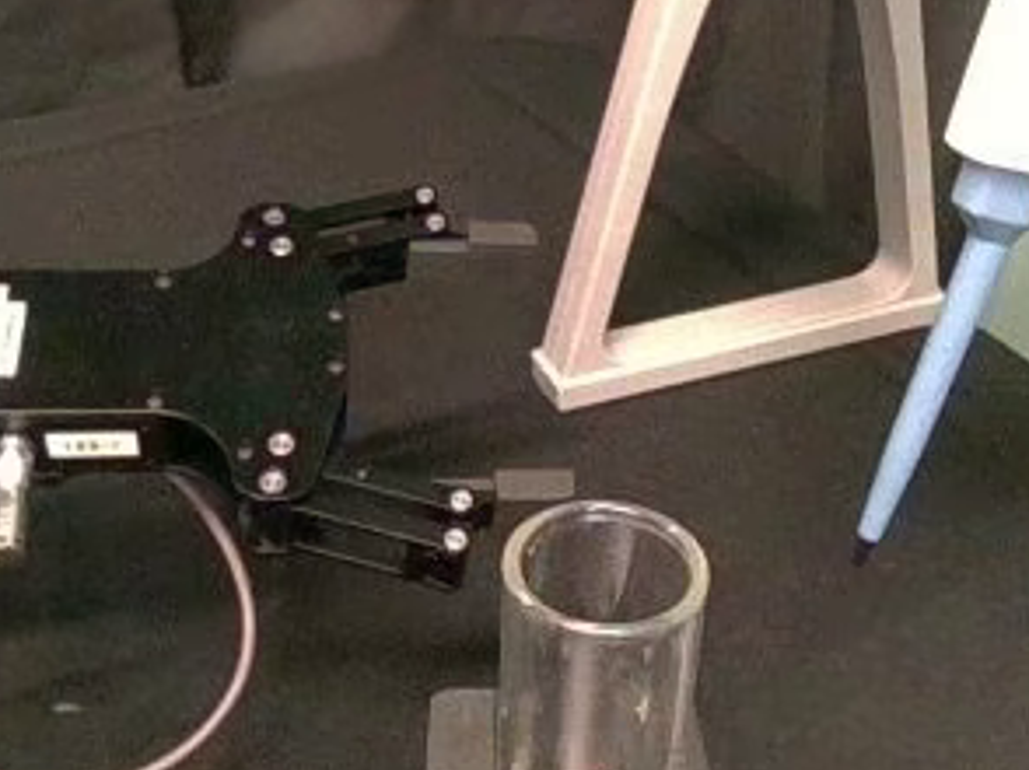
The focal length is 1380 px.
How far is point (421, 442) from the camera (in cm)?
48.1
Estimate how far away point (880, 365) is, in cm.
51.7
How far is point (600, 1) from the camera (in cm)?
81.4
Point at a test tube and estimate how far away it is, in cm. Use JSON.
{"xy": [603, 575], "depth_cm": 14.3}
